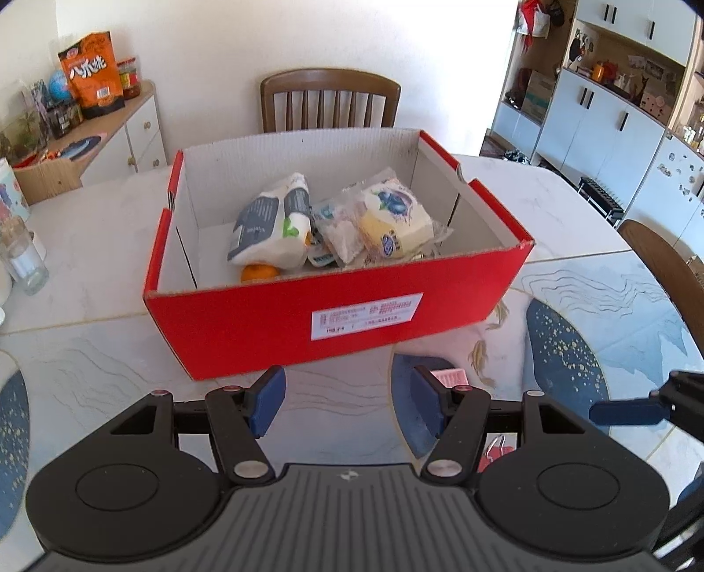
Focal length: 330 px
Which is farther out, the red cardboard box near 247,335 or the sideboard near 132,119? Tell me briefly.
Probably the sideboard.
Please tell me the depth of the surface at 179,244 as seen from the camera. Tell me briefly.
Close to 25.7 cm.
Please determine whether the surface at 544,126 is closer to the camera than the surface at 537,326. Return a boolean.
False
